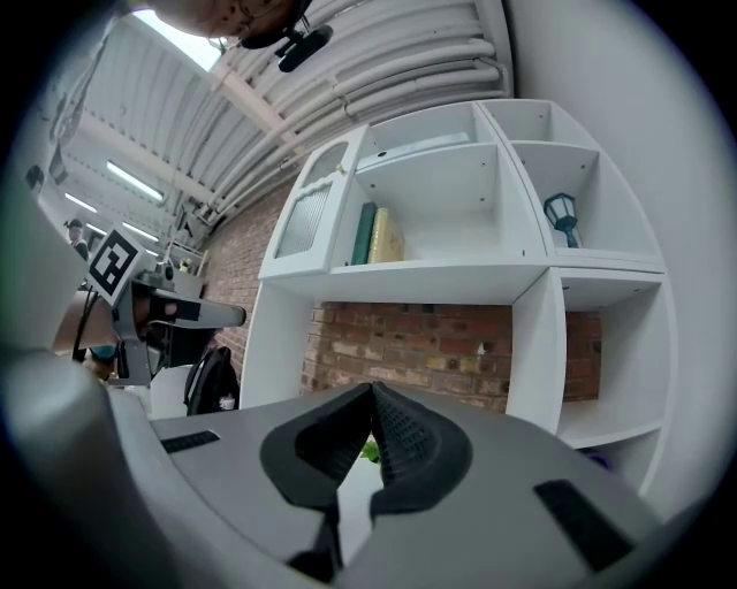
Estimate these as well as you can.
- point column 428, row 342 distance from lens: 56 cm
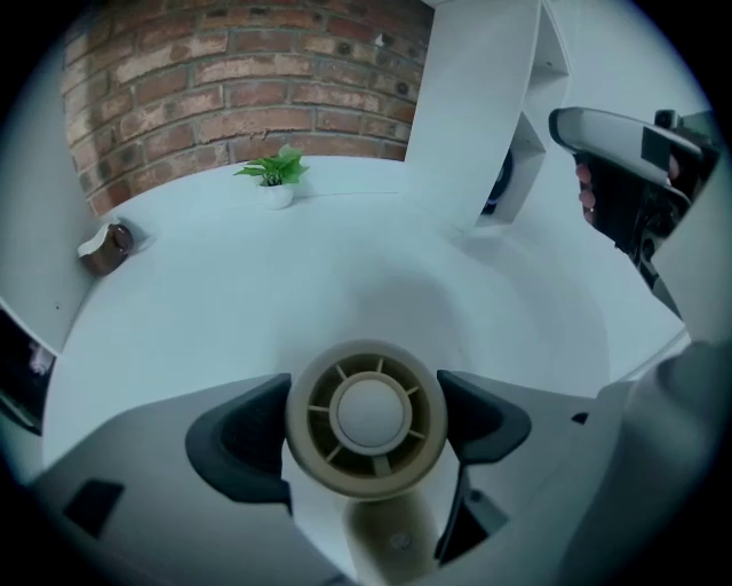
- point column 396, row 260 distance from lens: 22 cm
